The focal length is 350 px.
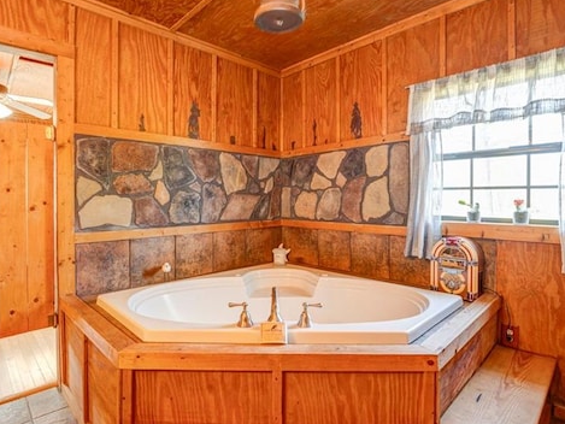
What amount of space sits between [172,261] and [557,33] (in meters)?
2.95

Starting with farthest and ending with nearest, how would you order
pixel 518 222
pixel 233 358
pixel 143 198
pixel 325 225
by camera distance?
pixel 325 225
pixel 143 198
pixel 518 222
pixel 233 358

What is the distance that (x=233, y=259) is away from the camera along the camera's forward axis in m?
3.15

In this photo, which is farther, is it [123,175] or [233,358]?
[123,175]

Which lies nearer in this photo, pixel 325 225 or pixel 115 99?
pixel 115 99

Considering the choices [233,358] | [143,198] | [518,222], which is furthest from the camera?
[143,198]

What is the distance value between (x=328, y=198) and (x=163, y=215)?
144 cm

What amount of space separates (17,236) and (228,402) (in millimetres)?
2951

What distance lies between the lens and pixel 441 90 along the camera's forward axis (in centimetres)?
245

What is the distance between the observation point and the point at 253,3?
2.40 meters

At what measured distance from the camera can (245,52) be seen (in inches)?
124

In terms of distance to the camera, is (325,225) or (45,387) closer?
(45,387)

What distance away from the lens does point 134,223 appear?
2560 mm

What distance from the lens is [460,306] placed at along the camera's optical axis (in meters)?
2.06

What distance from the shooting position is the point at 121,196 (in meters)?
2.50

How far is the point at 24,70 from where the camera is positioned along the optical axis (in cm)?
305

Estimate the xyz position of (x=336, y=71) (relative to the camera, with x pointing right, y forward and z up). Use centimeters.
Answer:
(47, 308, 123)

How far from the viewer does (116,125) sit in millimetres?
2481

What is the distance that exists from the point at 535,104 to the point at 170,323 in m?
2.39

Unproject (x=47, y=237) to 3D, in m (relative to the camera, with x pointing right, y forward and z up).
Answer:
(-2.35, 3.43, -0.26)

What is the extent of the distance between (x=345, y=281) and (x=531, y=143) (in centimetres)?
151

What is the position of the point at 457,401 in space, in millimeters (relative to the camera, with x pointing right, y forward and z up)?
(835, 1648, -910)

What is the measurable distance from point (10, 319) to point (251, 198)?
253 cm
